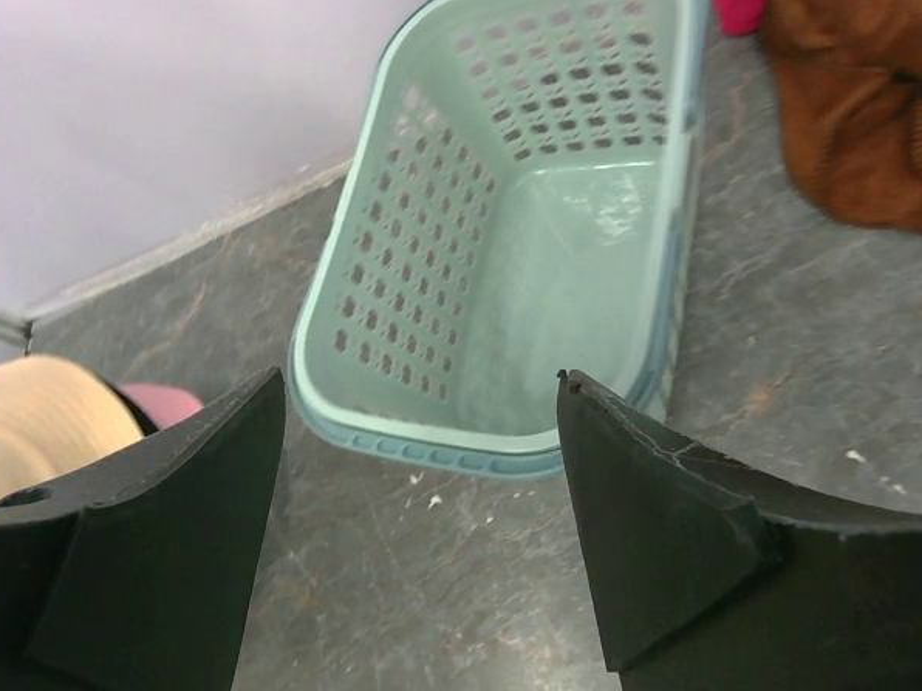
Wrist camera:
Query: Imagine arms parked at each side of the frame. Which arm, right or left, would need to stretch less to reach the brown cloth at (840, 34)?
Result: right
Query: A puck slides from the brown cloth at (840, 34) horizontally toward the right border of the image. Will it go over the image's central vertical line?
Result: no
